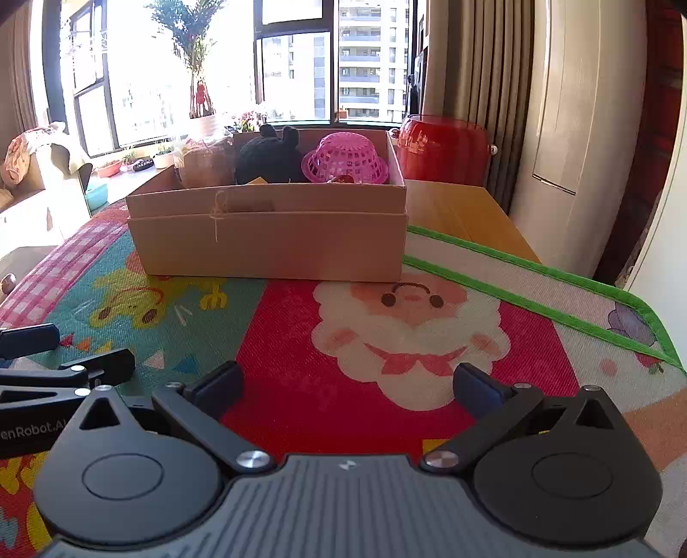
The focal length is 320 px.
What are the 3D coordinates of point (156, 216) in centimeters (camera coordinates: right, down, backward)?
(-13.3, -5.2, -18.7)

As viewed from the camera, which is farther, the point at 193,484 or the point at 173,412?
the point at 173,412

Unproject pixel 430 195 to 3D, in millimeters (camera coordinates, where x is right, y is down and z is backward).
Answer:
(97, -116, -366)

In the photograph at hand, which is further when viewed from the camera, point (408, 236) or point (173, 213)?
point (408, 236)

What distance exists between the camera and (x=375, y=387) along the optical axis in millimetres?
148

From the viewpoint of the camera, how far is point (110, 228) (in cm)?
28.0

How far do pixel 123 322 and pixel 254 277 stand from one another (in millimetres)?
99

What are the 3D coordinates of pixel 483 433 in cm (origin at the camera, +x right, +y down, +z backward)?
(3.1, 3.3, -6.4)

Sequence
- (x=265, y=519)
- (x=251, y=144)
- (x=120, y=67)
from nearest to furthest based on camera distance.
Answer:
1. (x=265, y=519)
2. (x=251, y=144)
3. (x=120, y=67)

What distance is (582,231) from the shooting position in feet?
2.269

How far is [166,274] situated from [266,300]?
0.295 ft

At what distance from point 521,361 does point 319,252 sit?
0.447 feet

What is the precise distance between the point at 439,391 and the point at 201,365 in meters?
0.123

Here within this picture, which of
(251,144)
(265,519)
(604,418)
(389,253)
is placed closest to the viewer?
(265,519)

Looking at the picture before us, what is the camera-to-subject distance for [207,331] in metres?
0.176

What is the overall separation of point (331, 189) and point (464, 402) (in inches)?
5.11

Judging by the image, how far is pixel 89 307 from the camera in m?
0.184

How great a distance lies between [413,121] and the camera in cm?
77.0

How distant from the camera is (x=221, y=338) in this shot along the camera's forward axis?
0.565 feet

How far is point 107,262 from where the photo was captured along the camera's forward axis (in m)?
0.231

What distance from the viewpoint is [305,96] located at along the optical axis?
241.1 centimetres

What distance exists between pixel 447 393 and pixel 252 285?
0.461 ft

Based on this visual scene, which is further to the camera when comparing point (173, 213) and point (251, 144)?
point (251, 144)
